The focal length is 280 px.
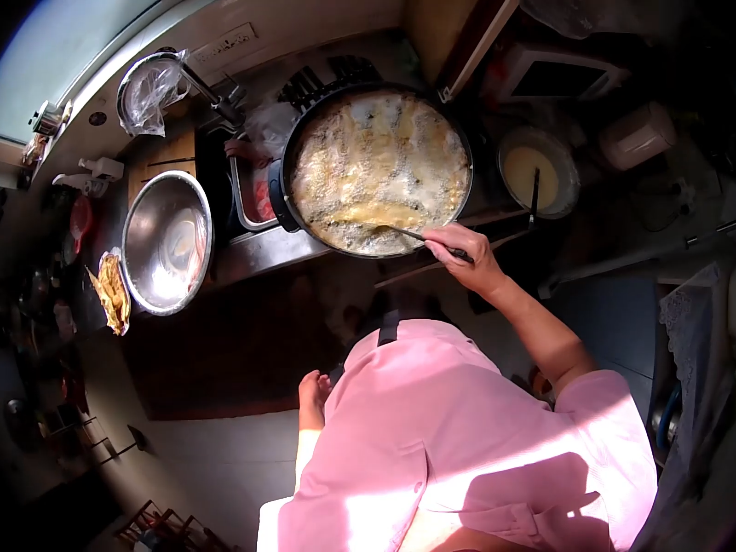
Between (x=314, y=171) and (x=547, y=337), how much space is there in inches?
20.57

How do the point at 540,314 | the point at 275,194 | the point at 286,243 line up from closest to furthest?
the point at 540,314
the point at 275,194
the point at 286,243

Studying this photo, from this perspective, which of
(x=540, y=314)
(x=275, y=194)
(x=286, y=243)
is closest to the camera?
(x=540, y=314)

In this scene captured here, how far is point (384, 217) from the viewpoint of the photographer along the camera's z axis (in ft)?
1.795

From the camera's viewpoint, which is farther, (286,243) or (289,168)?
(286,243)

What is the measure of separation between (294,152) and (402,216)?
0.274 meters

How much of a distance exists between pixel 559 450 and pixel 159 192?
1012 mm

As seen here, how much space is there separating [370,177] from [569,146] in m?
0.532

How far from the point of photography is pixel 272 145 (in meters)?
0.654

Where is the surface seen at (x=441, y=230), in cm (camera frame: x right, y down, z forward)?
(10.5, -6.5, 39.1)

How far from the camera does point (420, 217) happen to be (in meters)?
0.540

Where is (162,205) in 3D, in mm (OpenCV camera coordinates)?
(-616, -208, 661)

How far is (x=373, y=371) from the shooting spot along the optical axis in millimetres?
374

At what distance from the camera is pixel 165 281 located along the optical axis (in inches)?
25.63

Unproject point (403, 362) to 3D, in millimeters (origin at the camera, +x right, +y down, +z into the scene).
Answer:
(46, 114, 362)

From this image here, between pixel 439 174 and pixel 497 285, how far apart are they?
0.903 ft

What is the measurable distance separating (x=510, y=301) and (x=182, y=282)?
0.773 metres

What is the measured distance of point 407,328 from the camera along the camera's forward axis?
483 millimetres

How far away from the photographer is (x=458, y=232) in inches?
15.13

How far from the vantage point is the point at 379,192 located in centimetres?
54.2

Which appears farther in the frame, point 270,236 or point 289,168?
point 270,236

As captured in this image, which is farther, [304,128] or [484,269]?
[304,128]

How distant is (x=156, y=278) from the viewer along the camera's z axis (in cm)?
63.9
